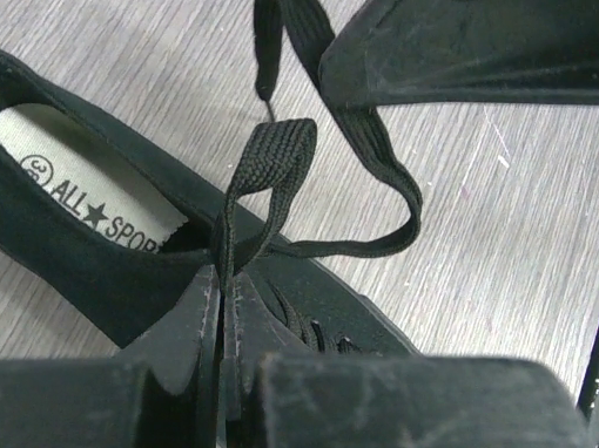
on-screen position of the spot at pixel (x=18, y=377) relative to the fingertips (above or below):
below
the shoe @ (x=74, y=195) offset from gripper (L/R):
6 cm to the left
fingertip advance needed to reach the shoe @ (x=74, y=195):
5 cm
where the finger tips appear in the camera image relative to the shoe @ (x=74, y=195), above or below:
below
